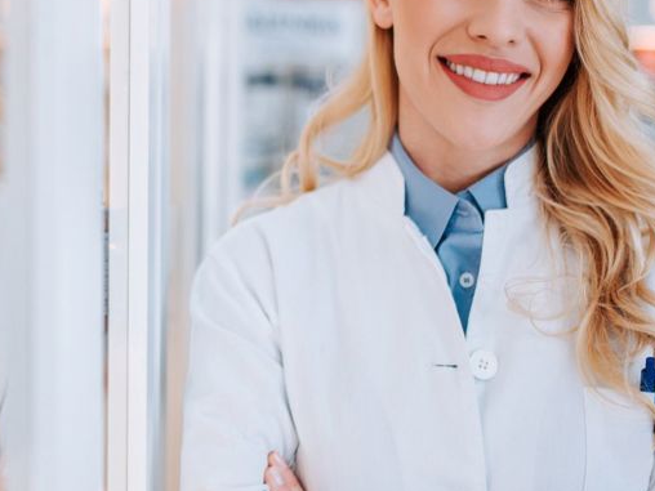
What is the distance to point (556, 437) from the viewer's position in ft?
4.37

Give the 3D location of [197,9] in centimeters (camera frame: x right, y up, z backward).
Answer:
(-19, 35, -193)

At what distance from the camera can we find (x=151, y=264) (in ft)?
4.88

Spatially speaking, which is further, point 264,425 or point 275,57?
point 275,57

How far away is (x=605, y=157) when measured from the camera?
1383 millimetres

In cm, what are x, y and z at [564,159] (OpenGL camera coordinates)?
(24, 9, -141)

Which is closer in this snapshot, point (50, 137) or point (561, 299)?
point (50, 137)

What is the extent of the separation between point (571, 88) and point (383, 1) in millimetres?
213

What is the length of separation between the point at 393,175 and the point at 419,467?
30 cm

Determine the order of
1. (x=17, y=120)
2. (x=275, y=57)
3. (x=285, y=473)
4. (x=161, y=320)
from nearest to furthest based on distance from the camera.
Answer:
(x=17, y=120) → (x=285, y=473) → (x=161, y=320) → (x=275, y=57)

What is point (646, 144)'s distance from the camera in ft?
4.63

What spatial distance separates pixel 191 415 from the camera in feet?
4.19

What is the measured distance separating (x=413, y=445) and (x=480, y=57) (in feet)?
1.27

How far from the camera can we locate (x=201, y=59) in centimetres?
206

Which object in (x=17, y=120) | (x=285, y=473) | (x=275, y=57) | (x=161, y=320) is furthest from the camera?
(x=275, y=57)

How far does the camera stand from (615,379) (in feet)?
4.34

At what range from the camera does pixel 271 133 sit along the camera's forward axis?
3605mm

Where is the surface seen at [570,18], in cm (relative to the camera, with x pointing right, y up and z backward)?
(23, 22, -134)

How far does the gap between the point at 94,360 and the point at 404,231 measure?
1.30 feet

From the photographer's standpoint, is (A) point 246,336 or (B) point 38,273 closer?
(B) point 38,273

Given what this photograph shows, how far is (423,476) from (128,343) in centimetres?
33

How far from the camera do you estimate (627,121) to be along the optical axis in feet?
4.57

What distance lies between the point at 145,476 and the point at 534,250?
482 millimetres
